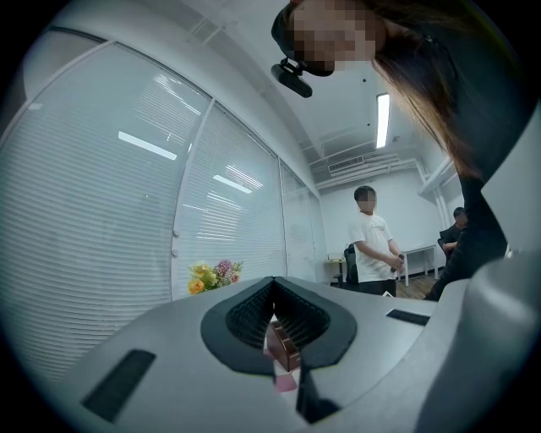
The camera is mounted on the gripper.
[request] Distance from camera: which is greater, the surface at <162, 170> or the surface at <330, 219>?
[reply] The surface at <330, 219>.
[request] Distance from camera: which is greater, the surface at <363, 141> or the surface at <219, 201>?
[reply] The surface at <363, 141>.
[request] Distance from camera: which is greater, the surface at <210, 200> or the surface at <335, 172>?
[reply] The surface at <335, 172>.
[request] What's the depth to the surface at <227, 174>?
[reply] About 88.5cm.
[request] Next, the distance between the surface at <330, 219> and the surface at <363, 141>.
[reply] About 199.4cm.
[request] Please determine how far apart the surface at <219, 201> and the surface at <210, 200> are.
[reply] About 6.2cm.
